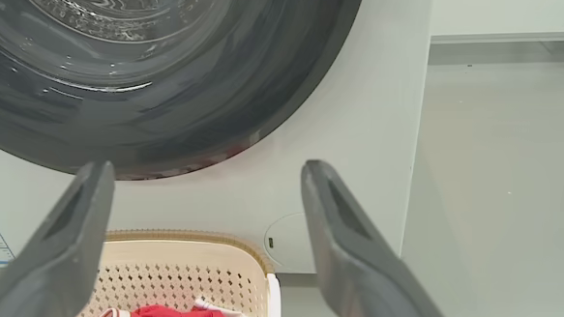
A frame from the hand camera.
basket (x, y): (x=176, y=276)
